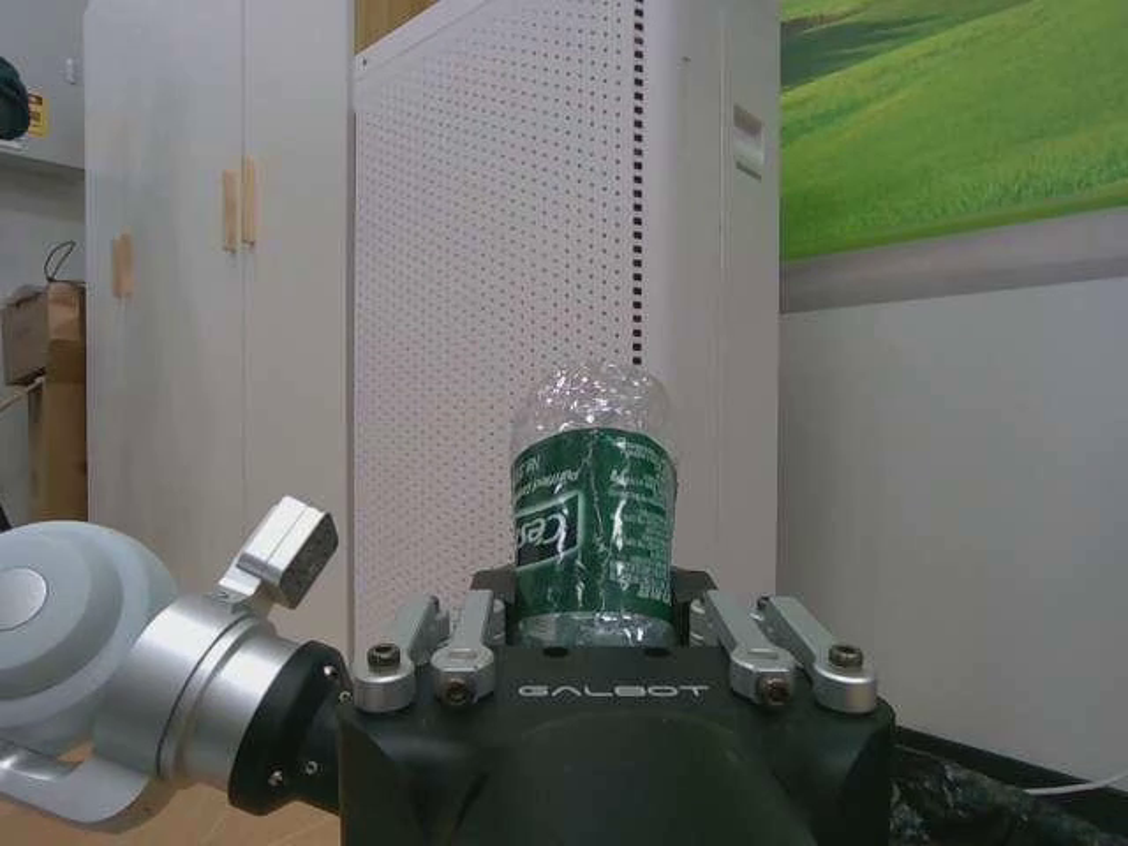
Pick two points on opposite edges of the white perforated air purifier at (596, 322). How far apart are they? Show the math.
Physical size ≈ 59.5 cm
Endpoints: (355, 322), (776, 322)
Size in pixels = 776 - 355 = 421 px
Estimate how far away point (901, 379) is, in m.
1.002
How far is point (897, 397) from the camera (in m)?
1.007
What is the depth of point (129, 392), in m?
1.842
